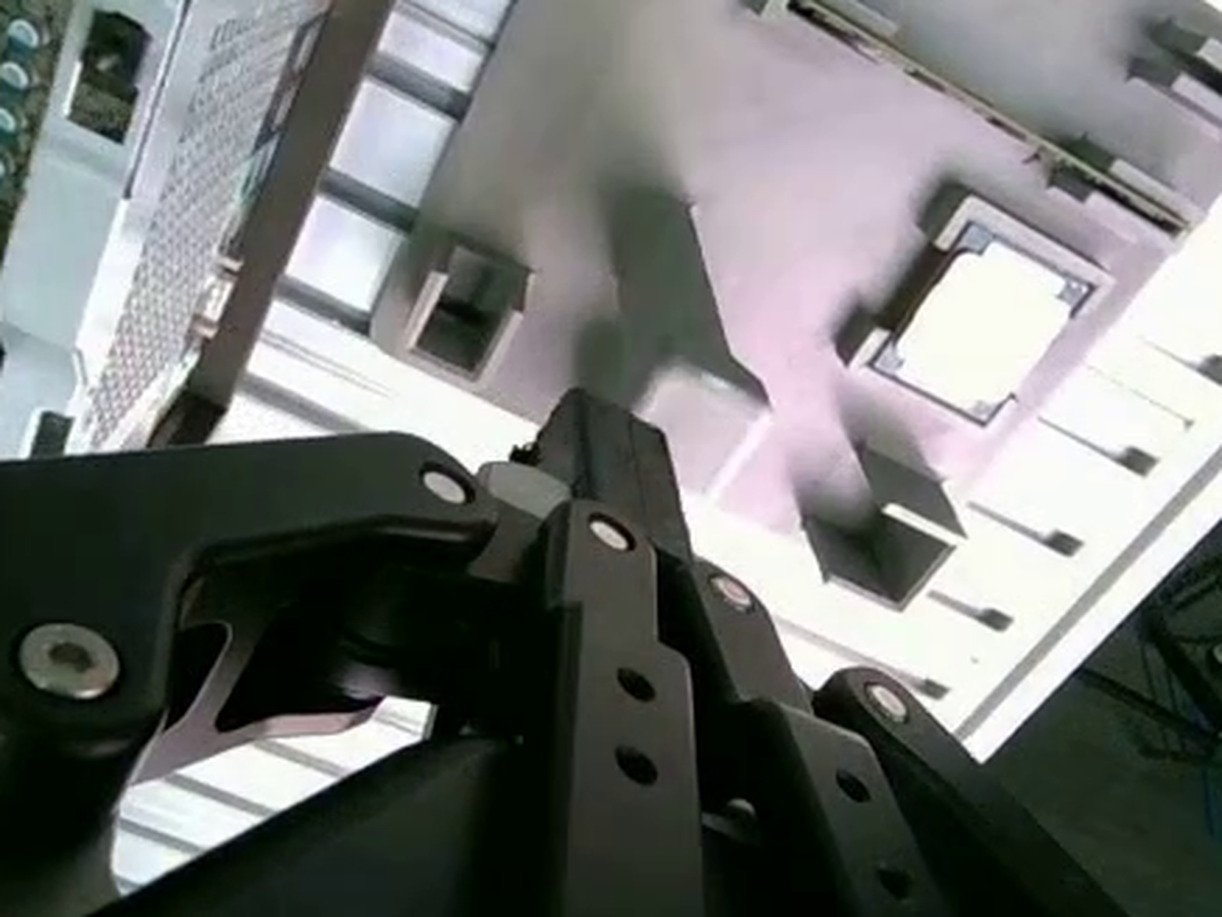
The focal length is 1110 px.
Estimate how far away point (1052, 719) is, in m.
1.506
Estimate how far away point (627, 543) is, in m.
0.125
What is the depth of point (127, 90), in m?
0.179
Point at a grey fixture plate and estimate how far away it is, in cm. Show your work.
Position in the image: (638, 74)
Opposite edges: (508, 25), (1118, 312)
Size in pixels = √((1118 − 508)² + (312 − 25)²) = 674 px
Physical size ≈ 21.6 cm
Distance = focal length × physical size / size in pixels = 1110 × 21.6 / 674 = 35.6 cm
